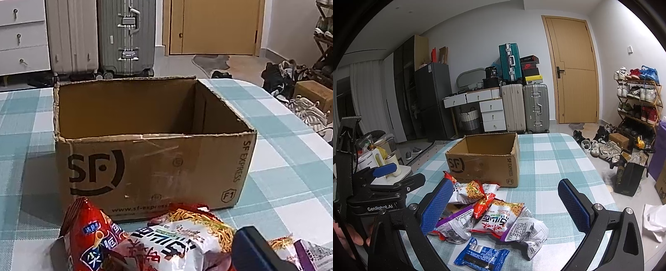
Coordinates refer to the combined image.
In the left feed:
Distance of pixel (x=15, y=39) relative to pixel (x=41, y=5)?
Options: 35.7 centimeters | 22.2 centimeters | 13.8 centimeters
35.7 centimeters
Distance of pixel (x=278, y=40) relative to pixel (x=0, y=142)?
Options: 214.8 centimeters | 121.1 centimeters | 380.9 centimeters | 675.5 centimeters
380.9 centimeters
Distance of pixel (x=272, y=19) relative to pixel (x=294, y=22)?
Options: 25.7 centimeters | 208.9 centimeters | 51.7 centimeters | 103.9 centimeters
51.7 centimeters
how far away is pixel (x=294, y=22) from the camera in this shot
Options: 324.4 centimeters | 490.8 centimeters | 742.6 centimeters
324.4 centimeters
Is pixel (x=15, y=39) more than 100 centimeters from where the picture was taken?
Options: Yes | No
Yes
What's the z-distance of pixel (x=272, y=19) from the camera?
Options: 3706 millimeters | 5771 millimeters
3706 millimeters
